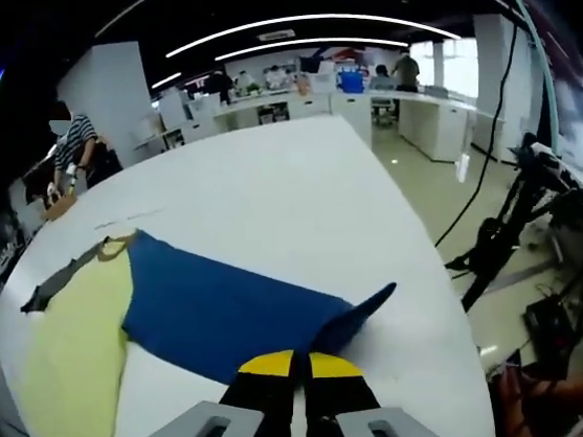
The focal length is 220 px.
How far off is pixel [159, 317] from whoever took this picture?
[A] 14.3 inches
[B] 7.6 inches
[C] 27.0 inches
B
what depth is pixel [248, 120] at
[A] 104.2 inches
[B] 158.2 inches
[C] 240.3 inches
B
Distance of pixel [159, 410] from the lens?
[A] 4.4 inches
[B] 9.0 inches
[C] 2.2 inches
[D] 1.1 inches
A
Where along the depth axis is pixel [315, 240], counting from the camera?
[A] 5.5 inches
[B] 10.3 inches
B
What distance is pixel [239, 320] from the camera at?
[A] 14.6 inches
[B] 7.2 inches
B
